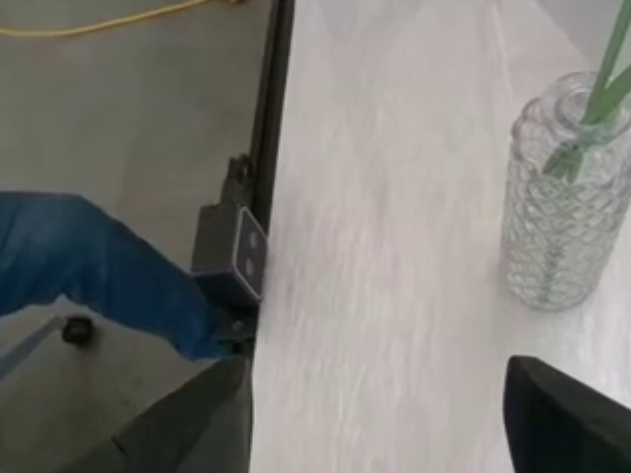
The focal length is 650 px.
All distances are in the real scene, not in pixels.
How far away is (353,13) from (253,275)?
24.2 centimetres

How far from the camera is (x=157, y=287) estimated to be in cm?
102.3

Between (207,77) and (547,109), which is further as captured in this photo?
(207,77)

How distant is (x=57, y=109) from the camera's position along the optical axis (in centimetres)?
178.2

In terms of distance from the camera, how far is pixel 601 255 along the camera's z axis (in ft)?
1.022

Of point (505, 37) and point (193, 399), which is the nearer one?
point (193, 399)

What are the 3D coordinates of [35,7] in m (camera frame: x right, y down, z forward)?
(-0.864, -0.704, 2.041)

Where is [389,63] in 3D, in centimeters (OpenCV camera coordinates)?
(5.3, -12.2, 46.6)

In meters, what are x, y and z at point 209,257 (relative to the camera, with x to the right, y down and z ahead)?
(-0.056, 0.012, 0.346)

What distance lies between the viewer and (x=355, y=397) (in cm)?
34.4

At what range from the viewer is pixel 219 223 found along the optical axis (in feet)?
1.172

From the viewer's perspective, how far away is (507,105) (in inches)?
16.81

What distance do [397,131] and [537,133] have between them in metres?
0.169

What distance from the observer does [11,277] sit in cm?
85.4

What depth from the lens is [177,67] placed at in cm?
177.4

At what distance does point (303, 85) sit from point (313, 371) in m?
0.216

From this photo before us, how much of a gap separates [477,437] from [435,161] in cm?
17.6

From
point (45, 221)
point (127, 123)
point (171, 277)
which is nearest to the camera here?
point (45, 221)

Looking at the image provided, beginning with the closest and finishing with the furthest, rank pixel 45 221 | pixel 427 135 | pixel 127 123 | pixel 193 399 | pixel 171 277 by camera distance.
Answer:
pixel 193 399, pixel 427 135, pixel 45 221, pixel 171 277, pixel 127 123

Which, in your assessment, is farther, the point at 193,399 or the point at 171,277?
the point at 171,277

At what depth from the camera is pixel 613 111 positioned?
0.259 m

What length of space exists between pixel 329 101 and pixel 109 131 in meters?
1.365

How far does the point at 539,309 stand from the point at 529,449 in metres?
0.274
